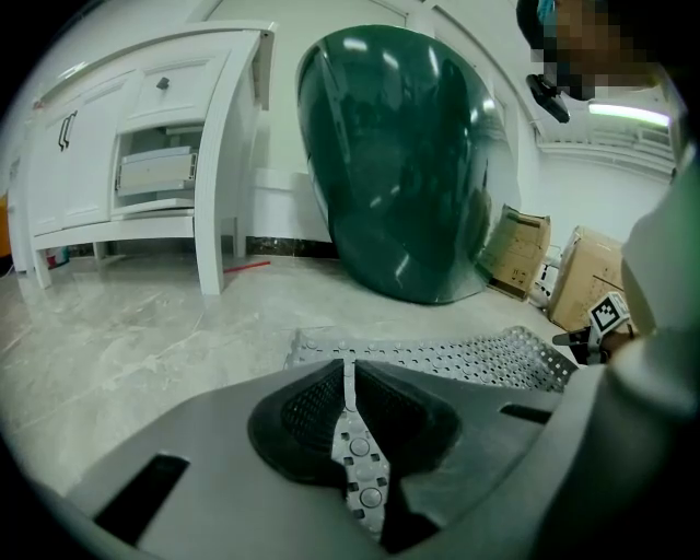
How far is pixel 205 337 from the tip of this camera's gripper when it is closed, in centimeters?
29.6

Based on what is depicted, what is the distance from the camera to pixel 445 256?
43.2cm

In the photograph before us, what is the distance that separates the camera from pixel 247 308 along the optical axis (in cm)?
33.9

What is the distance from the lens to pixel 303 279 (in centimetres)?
56.0

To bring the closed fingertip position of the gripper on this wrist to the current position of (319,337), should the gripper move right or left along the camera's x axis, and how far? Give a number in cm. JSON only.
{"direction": "left", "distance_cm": 6.5}

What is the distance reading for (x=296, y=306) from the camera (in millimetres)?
390

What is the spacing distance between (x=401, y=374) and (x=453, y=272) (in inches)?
19.46

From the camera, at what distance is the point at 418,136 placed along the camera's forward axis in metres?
0.277

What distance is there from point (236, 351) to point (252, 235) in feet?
2.149

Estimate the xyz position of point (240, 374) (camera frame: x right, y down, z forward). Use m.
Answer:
(-0.156, 0.136, 0.190)

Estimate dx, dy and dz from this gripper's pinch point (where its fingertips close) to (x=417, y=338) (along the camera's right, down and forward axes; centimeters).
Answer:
(14.0, 7.7, 22.8)

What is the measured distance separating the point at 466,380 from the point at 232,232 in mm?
940

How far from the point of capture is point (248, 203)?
65.8 centimetres

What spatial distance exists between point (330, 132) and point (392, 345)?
51.3 cm

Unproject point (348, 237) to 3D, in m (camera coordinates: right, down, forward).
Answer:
(-0.005, -0.125, 0.493)

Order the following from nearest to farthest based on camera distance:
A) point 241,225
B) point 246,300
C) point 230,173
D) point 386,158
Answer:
point 386,158 < point 246,300 < point 230,173 < point 241,225

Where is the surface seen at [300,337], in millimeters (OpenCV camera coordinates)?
(-92, 109, 291)

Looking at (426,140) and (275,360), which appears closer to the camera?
(275,360)

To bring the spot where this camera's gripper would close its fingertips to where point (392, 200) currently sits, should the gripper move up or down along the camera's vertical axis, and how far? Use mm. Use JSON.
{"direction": "up", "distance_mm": 247}

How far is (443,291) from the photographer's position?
1.630ft

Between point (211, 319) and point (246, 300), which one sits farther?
point (246, 300)

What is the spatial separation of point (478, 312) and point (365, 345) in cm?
51.0

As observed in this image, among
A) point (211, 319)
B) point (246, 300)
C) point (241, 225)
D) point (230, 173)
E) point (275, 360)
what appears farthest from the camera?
point (241, 225)

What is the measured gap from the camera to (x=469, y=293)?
1.999ft

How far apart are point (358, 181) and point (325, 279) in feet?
1.128

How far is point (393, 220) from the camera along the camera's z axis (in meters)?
0.406

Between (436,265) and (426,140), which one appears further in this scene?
(436,265)
